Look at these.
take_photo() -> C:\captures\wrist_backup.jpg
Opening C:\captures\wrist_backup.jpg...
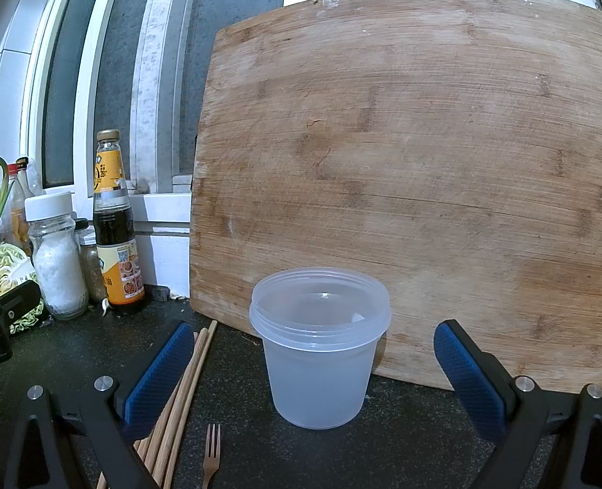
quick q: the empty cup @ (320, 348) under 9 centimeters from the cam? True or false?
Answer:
false
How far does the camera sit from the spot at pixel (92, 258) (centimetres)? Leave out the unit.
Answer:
33.6
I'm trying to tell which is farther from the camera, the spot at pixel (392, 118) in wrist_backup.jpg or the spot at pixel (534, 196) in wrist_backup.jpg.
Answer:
spot at pixel (392, 118) in wrist_backup.jpg
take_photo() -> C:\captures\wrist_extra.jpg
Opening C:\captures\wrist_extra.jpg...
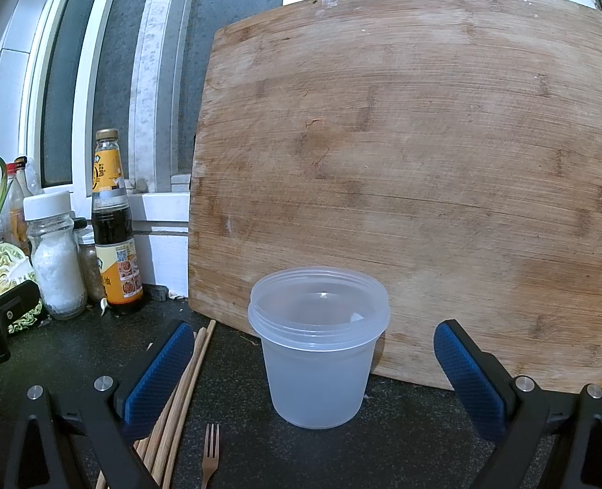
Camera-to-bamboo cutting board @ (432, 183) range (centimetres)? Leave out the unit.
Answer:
20.4
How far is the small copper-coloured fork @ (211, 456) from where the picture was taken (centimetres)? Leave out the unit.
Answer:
15.6
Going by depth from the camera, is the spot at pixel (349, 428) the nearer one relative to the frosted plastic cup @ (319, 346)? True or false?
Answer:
false
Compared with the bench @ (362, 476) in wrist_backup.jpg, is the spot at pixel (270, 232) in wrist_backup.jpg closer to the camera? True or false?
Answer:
false
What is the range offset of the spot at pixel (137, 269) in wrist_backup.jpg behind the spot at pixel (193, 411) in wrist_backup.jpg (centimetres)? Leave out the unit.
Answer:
14.7
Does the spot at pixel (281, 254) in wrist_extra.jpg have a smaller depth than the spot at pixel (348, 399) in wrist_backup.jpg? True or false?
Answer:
false
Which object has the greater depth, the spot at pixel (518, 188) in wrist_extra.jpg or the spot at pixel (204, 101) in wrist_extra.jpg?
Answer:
spot at pixel (204, 101) in wrist_extra.jpg
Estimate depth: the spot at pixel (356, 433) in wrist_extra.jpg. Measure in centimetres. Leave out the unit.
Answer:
18.2
